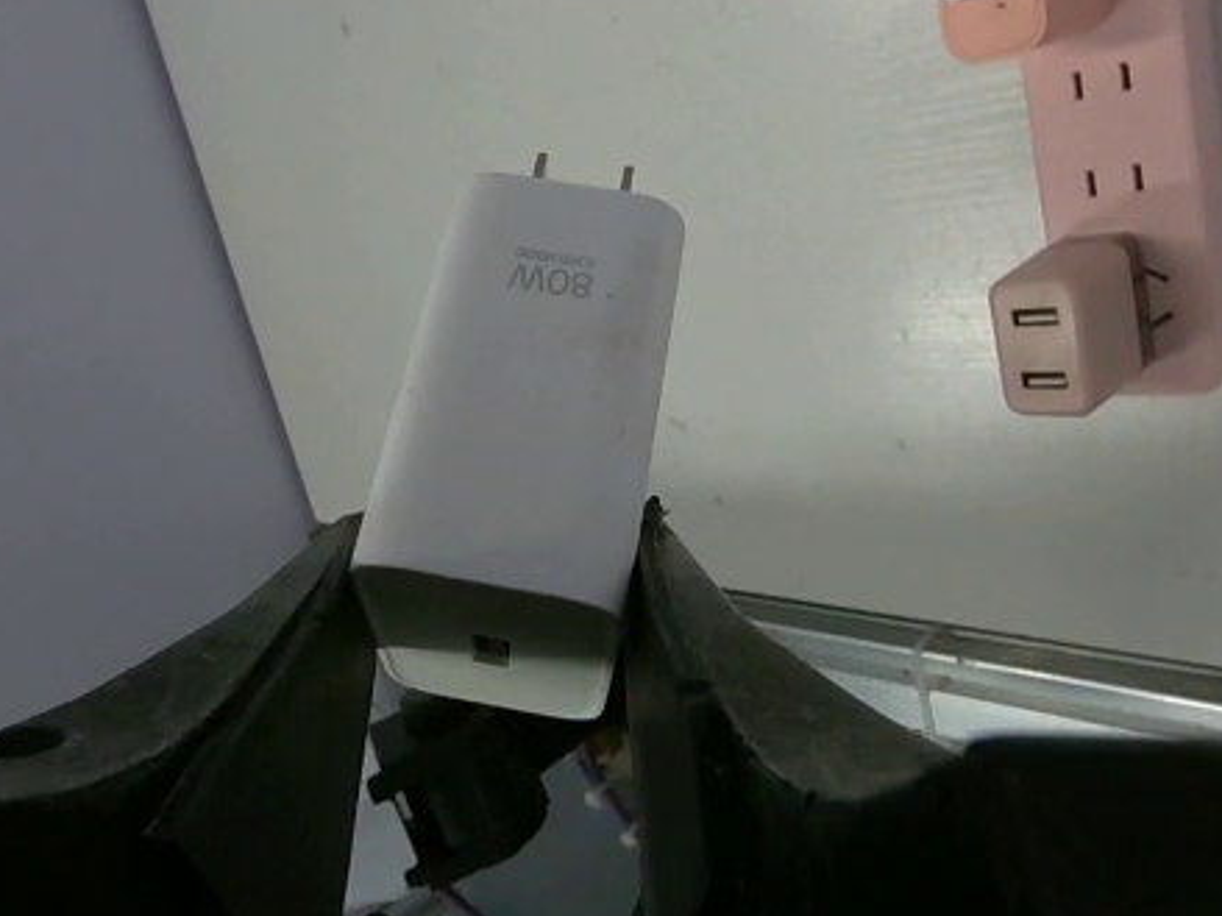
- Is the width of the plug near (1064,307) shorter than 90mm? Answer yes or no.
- Yes.
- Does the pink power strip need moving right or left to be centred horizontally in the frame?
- Left.
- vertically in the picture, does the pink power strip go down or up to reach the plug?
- Down.
